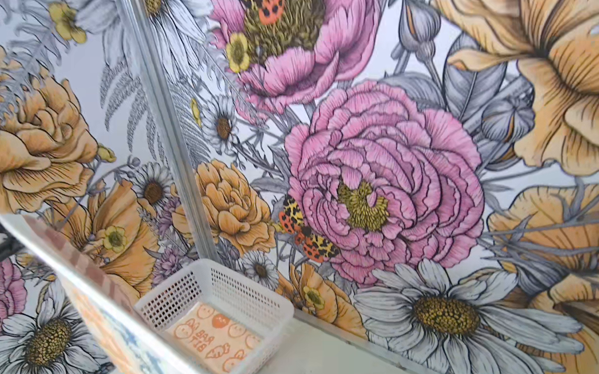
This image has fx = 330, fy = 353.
I need to know which of pixel (584, 356) and pixel (279, 156) is farther from the camera. Answer: pixel (279, 156)
How far off is pixel (479, 347) from whoever took this picture? In metres, please. Answer: about 0.577 m
Estimate the camera's range to pixel (394, 319). In metres, please. Answer: about 0.662 m
What's the depth to pixel (517, 130)? In metres, please. Answer: about 0.448 m
camera to pixel (580, 31) distance pls
In metres, please. Answer: about 0.395 m
Distance, pixel (517, 130) to pixel (479, 347)? In metres, please. Answer: about 0.343 m
How far apart, point to point, are pixel (584, 356) and pixel (279, 156)? In metres, please. Answer: about 0.545 m
what depth is pixel (60, 35) at
In metres, please. Answer: about 0.618 m
